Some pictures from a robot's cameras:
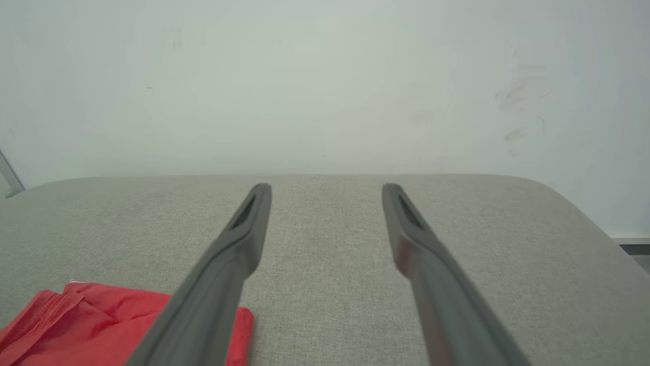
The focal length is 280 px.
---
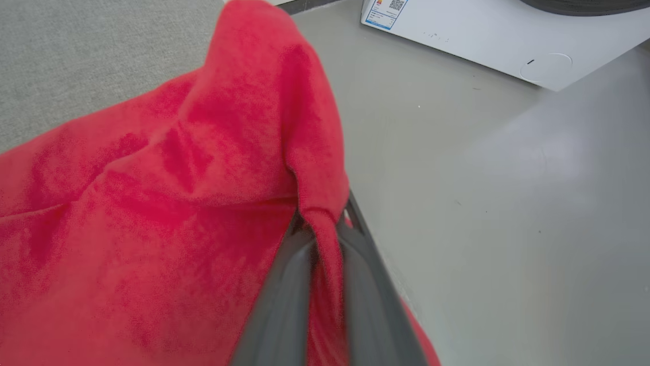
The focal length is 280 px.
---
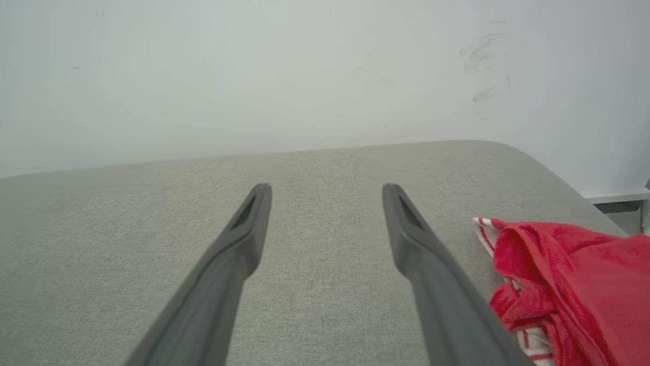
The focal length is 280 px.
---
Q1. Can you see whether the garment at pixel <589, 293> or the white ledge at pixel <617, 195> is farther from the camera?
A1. white ledge

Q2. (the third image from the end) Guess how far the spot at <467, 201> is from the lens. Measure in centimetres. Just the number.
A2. 43.3

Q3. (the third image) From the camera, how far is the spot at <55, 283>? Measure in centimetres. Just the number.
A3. 26.9

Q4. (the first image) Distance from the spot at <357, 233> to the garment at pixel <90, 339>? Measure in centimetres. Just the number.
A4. 29.7

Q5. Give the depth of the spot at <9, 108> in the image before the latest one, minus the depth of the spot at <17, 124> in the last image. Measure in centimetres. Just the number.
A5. -49.5

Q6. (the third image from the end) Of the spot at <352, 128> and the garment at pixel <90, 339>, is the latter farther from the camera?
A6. nope

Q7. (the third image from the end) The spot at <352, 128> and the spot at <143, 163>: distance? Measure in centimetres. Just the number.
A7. 59.2

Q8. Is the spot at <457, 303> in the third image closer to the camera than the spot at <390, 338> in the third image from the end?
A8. yep

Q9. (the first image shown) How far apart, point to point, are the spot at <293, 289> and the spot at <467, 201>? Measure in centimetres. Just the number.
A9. 29.8

